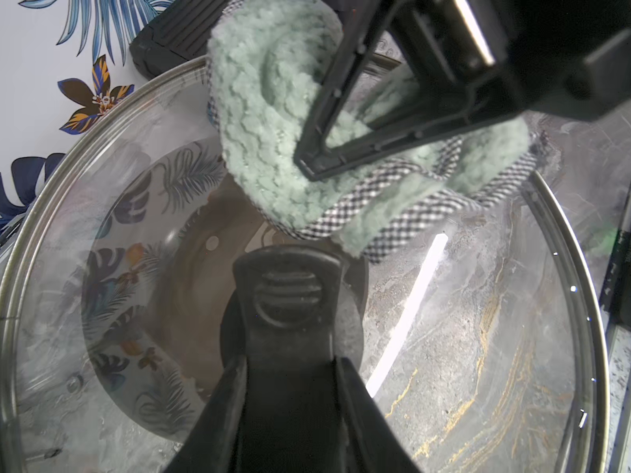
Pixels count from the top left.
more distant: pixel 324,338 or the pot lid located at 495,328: the pot lid located at 495,328
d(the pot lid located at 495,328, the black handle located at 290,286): 360 millimetres
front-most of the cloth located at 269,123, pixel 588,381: the cloth located at 269,123
